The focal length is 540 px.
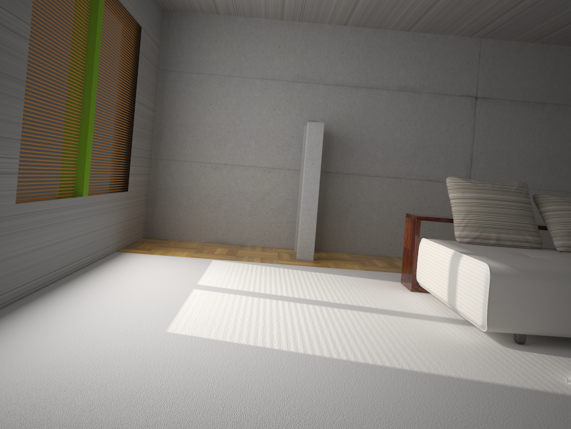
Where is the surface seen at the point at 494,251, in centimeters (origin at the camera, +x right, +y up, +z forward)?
(170, -30, 439)

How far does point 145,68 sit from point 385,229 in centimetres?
385

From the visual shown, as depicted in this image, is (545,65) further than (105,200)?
Yes

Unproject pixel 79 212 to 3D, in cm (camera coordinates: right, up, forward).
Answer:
(-180, 2, 472)

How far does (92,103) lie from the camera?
187 inches

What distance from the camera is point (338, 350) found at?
321 centimetres

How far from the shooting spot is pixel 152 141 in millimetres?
7315

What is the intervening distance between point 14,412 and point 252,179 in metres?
5.44

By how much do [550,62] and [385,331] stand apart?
18.5 ft

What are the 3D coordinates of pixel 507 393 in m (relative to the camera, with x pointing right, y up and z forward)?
(1.11, -0.89, 2.75)

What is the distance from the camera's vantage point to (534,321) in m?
3.54

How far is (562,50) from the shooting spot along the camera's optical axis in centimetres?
741

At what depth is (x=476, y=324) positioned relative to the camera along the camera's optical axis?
3.71m

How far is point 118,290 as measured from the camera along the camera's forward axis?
422 centimetres

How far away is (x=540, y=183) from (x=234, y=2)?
488 centimetres

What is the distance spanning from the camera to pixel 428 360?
10.4ft

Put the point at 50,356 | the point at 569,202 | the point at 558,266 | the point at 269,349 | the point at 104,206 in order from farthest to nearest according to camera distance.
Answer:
1. the point at 104,206
2. the point at 569,202
3. the point at 558,266
4. the point at 269,349
5. the point at 50,356

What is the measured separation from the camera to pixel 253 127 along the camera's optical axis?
734 cm

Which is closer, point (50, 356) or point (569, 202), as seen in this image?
point (50, 356)

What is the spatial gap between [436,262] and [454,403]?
2071mm

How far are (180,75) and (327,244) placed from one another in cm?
310

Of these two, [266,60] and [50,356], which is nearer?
[50,356]

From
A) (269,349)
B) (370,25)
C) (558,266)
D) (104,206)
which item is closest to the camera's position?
(269,349)
